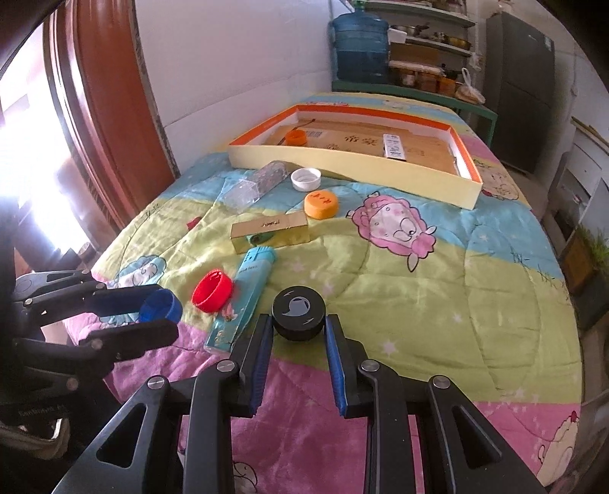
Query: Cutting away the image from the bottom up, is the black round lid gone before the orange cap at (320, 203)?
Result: yes
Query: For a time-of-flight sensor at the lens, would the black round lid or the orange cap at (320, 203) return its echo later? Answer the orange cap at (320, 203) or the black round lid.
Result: the orange cap
